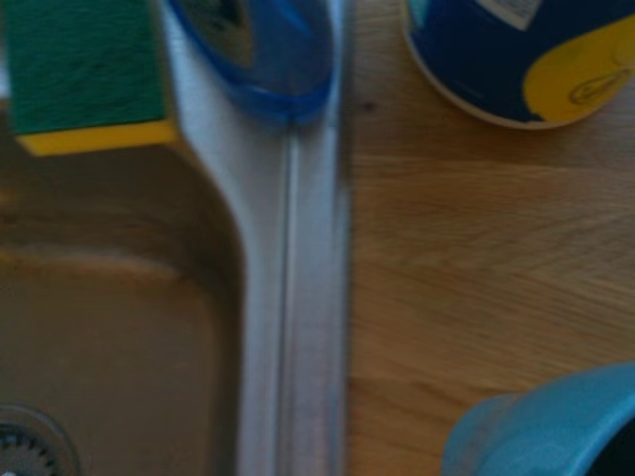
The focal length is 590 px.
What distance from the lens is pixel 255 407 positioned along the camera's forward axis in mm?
247

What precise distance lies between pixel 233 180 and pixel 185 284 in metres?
0.195

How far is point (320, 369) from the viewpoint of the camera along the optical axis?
250 mm

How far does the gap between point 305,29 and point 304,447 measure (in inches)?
6.40

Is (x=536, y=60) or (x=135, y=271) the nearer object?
(x=536, y=60)

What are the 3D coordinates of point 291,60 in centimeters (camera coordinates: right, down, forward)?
(-1.3, -6.8, 22.4)

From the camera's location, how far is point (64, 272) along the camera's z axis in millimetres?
438

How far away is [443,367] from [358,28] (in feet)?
0.528

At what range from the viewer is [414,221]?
0.875ft

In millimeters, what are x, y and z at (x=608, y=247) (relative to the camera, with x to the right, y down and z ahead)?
(126, 3, 267)

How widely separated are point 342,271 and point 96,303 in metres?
0.250

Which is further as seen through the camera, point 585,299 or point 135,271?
point 135,271

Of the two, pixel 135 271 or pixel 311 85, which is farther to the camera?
pixel 135 271

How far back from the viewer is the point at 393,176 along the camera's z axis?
0.270 metres

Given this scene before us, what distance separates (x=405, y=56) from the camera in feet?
0.922

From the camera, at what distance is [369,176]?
0.270 metres

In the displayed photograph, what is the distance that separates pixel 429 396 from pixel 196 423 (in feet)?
0.739

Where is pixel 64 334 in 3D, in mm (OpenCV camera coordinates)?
(-188, 67, 433)

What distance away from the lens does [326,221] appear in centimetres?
26.2

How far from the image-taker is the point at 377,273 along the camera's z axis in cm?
26.2

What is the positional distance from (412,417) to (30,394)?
304 millimetres
